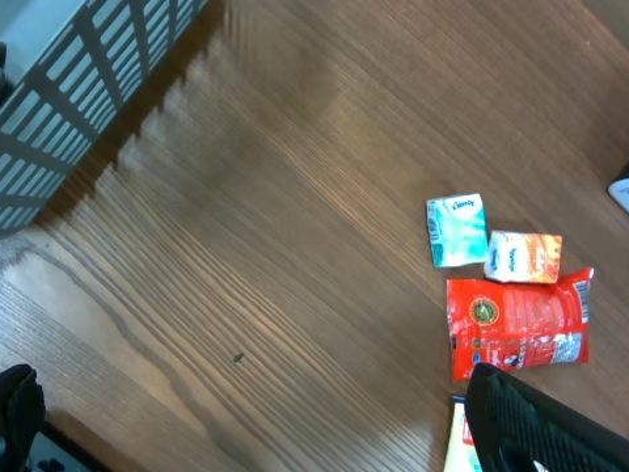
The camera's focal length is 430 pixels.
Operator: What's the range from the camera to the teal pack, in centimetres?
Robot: 44cm
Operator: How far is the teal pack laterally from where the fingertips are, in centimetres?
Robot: right 21cm
